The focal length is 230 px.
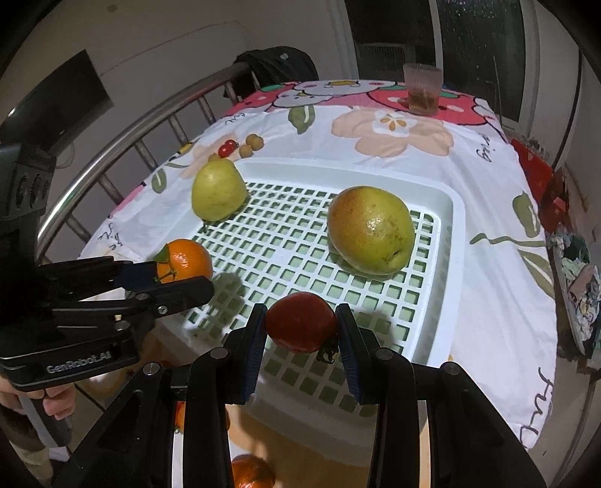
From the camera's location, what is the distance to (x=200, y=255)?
0.137 metres

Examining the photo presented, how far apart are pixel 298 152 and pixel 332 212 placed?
23.1cm

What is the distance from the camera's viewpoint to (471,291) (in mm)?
159

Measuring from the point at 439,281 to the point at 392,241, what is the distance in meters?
0.062

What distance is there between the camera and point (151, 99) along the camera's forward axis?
1129mm

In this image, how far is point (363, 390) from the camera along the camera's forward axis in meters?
0.064

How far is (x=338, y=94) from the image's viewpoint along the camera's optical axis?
0.519m

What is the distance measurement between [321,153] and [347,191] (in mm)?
203

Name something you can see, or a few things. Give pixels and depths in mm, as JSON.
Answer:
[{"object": "tomato", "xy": [300, 322], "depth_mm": 99}]

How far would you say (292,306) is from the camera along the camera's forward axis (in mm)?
105

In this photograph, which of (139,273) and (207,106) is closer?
(139,273)

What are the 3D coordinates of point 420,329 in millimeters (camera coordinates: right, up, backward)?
(91, -59, -148)

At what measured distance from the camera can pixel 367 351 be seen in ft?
0.260

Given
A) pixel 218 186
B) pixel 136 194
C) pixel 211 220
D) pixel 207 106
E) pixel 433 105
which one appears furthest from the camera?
pixel 207 106

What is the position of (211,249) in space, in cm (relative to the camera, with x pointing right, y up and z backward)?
(-9.9, 0.1, -24.9)

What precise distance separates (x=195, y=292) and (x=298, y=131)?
38.8cm

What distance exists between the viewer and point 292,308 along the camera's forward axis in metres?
0.104

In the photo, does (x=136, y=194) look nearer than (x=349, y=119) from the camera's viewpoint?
No
